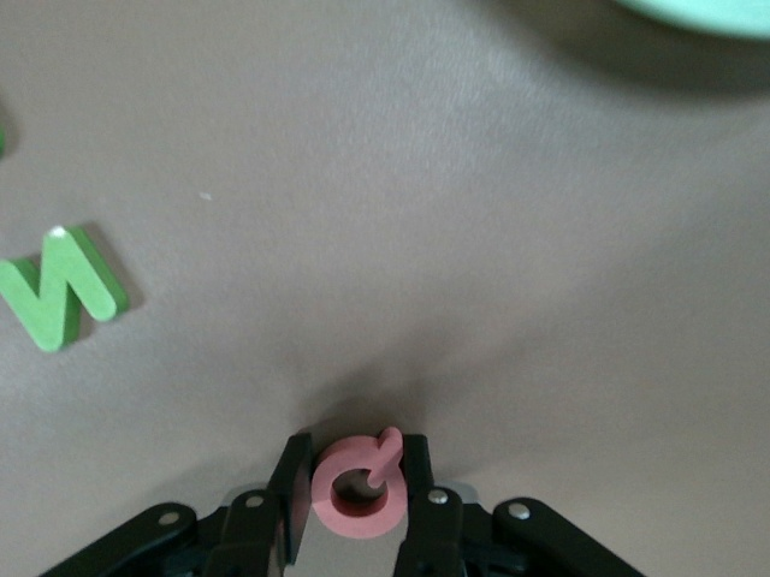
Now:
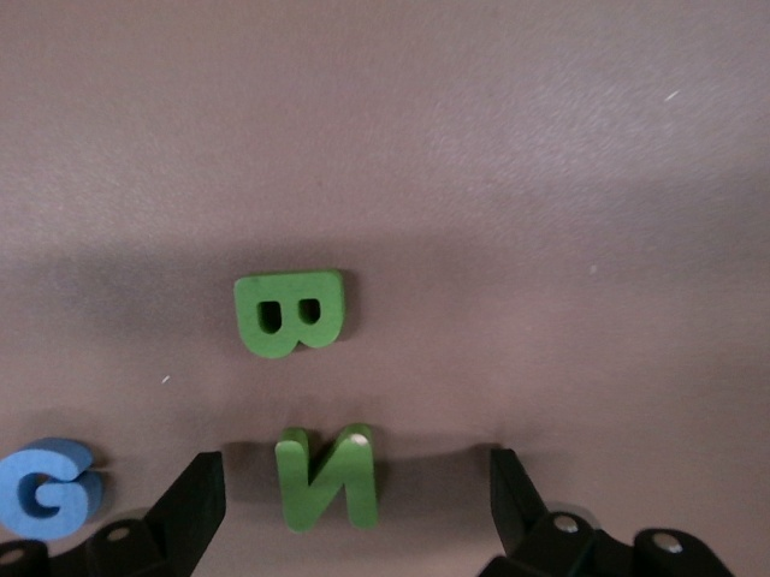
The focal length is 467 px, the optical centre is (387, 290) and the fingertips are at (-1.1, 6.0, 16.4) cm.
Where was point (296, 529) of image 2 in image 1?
[48, 346]
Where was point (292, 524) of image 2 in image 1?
[43, 341]
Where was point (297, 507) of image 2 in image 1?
[39, 323]
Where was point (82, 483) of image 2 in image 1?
out of view
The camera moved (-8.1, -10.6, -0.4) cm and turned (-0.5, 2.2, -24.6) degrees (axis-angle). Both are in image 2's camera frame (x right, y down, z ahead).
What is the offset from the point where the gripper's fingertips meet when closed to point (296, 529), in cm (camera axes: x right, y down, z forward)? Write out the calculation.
In image 1: (48, 346)
Lens distortion: small
Without the rotation = (48, 346) rotated by (0.5, -2.2, 24.6) degrees = (29, 189)
Disparity in y = 189 - 529 = -340 px
Pixels from centre = 189 - 290 = -101 px
Depth = (focal length * move down - pixels from centre * move ahead) / disparity = (467 * (-10.6) - (-101) * (-0.4)) / (-340) = (-4950.2 - 40.4) / (-340) = -4990.6 / (-340) = 14.7 cm
Right of the camera = (x - centre x) * depth / focal length = (296 - 387) * 14.7 / 467 = -2.9 cm
Down from the camera = (y - centre y) * depth / focal length = (529 - 290) * 14.7 / 467 = 7.5 cm
From the fingertips = (right, down, depth) - fingertips = (-2.9, 7.5, 14.7) - (-1.1, 6.0, 16.4) = (-1.8, 1.5, -1.7) cm
Would closing now pinch that exact spot? maybe
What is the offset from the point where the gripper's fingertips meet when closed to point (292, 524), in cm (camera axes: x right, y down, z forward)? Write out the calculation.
In image 1: (43, 341)
Lens distortion: small
Without the rotation = (43, 341) rotated by (0.5, -2.2, 24.6) degrees = (26, 182)
Disparity in y = 182 - 524 = -342 px
Pixels from centre = 182 - 290 = -108 px
Depth = (focal length * move down - pixels from centre * move ahead) / disparity = (467 * (-10.6) - (-108) * (-0.4)) / (-342) = (-4950.2 - 43.2) / (-342) = -4993.4 / (-342) = 14.6 cm
Right of the camera = (x - centre x) * depth / focal length = (292 - 387) * 14.6 / 467 = -3.0 cm
Down from the camera = (y - centre y) * depth / focal length = (524 - 290) * 14.6 / 467 = 7.3 cm
From the fingertips = (right, down, depth) - fingertips = (-3.0, 7.3, 14.6) - (-1.1, 6.0, 16.4) = (-1.9, 1.3, -1.8) cm
Would closing now pinch that exact spot? maybe
